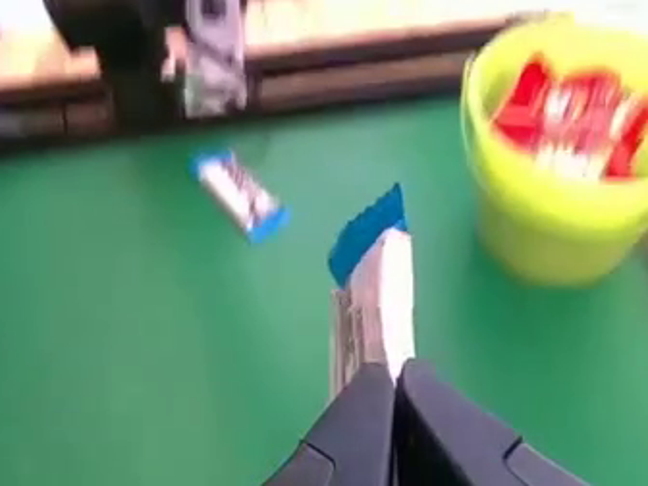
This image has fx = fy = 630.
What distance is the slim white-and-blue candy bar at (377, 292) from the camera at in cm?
12.3cm
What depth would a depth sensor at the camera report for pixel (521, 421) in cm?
36.5cm
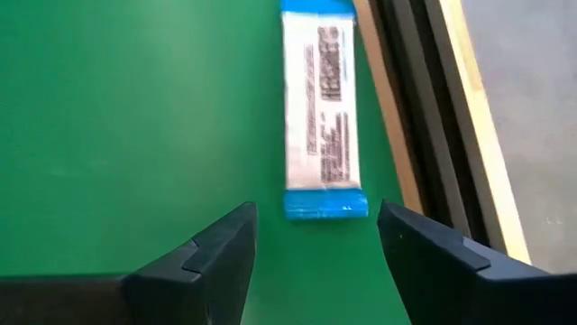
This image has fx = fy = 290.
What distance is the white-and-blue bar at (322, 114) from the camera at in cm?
12.2cm
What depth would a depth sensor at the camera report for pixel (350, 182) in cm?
12.0cm
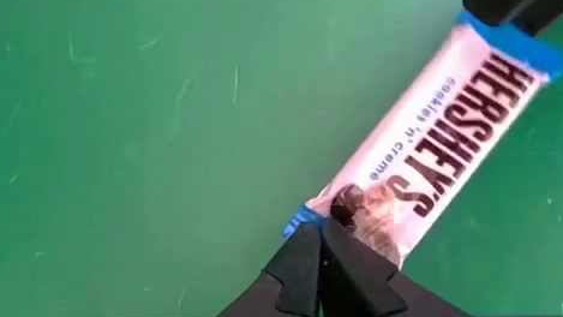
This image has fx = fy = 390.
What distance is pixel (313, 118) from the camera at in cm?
12.0cm
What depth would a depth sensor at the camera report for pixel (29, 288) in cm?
11.4cm
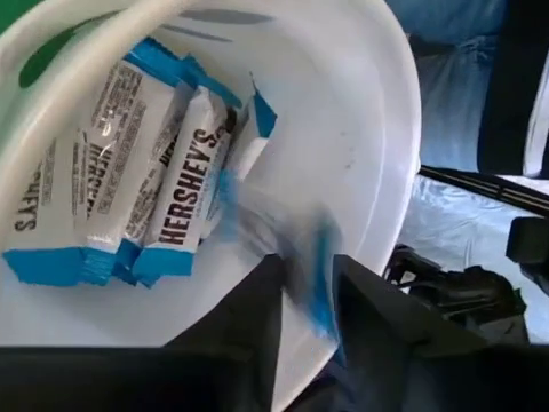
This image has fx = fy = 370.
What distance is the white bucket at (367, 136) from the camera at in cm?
14.7cm
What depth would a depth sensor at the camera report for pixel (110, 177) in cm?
14.2cm
